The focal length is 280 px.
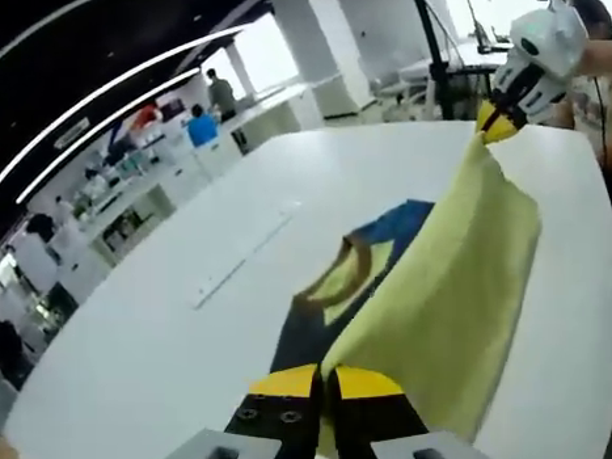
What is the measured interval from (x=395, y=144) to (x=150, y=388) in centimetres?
72.1

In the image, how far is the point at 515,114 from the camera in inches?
8.70

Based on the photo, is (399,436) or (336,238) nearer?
(399,436)

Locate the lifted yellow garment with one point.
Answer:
(456, 295)

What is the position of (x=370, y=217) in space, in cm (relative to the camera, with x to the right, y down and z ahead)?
(10.5, -2.1, 44.8)

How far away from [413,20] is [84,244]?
5228mm

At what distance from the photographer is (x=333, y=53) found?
3.59 metres

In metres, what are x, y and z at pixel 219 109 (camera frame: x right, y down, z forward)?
(-1.471, -2.035, 4.254)

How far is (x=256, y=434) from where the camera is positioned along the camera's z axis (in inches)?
2.38

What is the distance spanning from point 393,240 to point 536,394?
0.879 feet

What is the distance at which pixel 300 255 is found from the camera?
0.44 m

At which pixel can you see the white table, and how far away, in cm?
(155, 348), 39.7 cm

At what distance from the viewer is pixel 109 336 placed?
487 millimetres

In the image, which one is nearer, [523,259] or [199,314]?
[523,259]

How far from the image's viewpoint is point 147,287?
581 mm

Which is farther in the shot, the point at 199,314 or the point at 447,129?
the point at 447,129

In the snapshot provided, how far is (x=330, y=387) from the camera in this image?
0.328ft

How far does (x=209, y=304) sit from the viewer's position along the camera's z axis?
433mm

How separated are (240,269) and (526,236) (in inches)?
17.45
